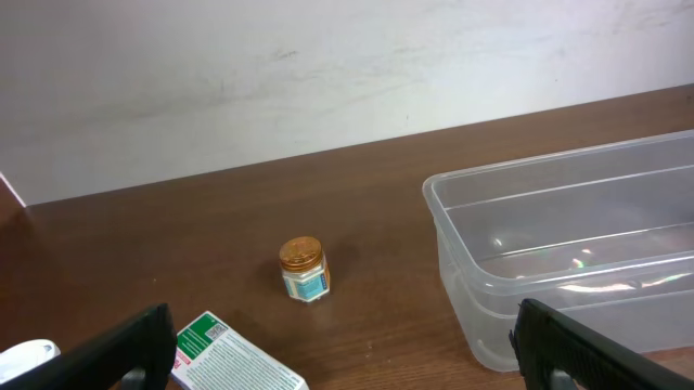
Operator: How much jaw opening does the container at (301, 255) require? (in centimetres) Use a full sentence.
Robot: The span of the container at (301, 255) from edge to edge is 4.1 centimeters.
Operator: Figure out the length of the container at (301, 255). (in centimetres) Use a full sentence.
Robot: The span of the container at (301, 255) along its longest direction is 5.9 centimeters.
